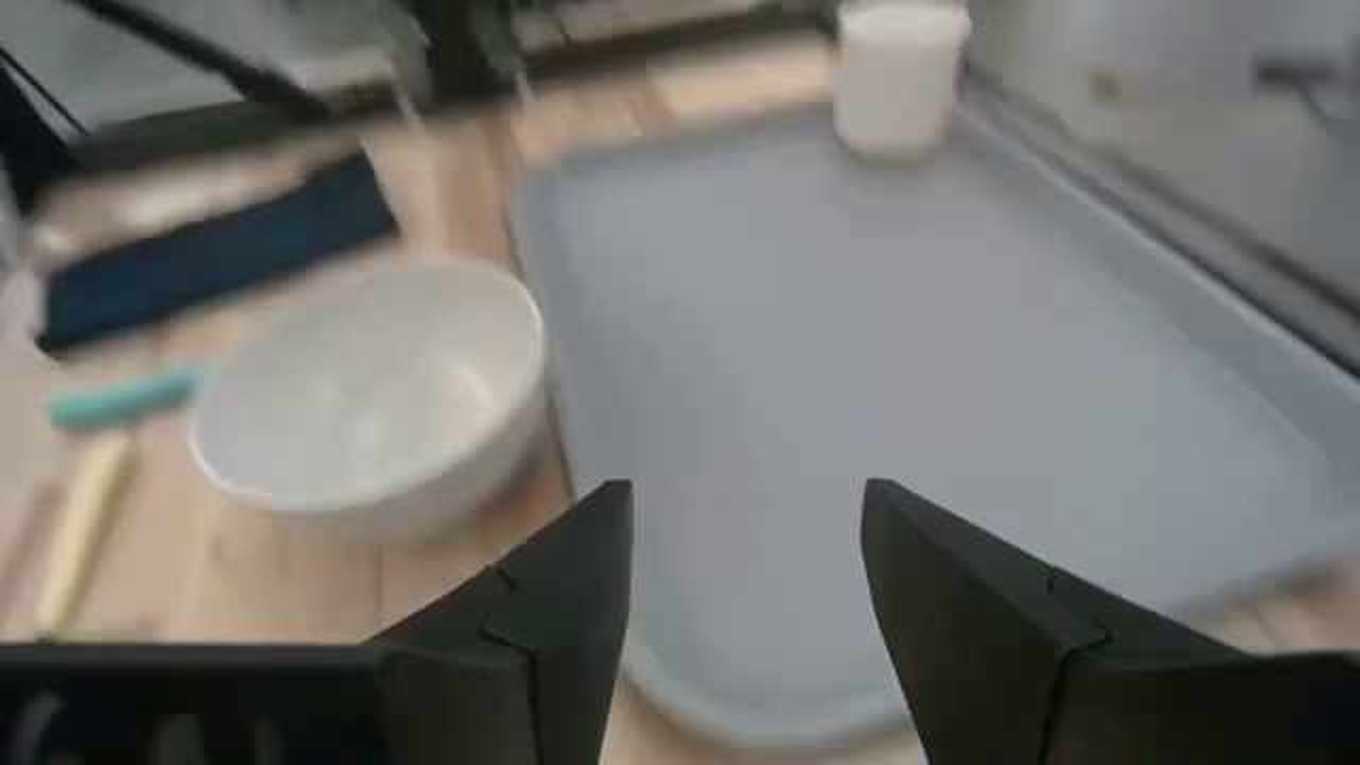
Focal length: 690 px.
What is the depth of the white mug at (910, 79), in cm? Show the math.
Physical size ≈ 8.3 cm
Endpoints: (836, 79), (957, 79)
Apparent size = 957 − 836 = 121 px
Depth = focal length × physical size / apparent size = 690 × 8.3 / 121 = 47.3 cm
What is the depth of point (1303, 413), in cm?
32.3
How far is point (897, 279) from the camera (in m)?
0.425
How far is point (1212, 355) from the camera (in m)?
0.361
